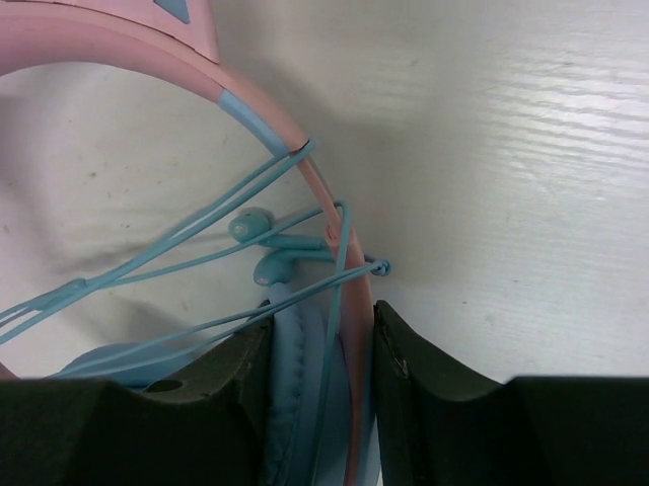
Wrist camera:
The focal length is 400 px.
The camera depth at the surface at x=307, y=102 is 0.140 metres.
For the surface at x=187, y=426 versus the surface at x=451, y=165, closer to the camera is the surface at x=187, y=426.
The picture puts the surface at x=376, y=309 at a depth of 0.132 metres.
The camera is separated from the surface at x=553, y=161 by 0.128 metres.
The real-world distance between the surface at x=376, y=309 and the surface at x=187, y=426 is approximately 0.089 metres.
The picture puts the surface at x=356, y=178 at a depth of 0.147 metres.
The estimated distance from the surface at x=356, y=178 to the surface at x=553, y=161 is 0.065 metres.
